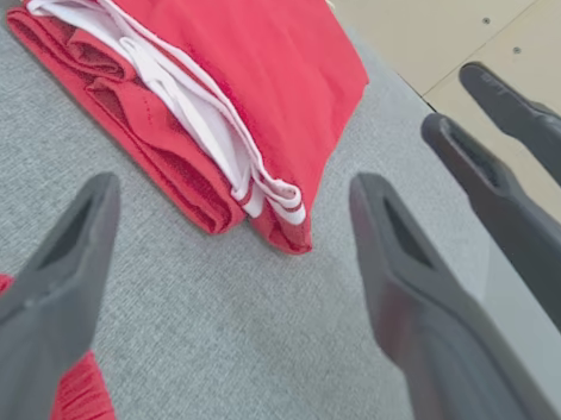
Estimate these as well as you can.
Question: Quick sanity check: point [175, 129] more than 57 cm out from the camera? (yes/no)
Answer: No.

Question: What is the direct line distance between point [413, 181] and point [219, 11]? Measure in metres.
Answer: 0.179 m.

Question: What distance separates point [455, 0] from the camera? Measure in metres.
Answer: 1.108 m.

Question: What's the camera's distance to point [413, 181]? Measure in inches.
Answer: 15.7 in.

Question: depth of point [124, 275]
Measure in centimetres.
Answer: 21.9 cm.

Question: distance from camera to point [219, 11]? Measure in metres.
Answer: 0.293 m.

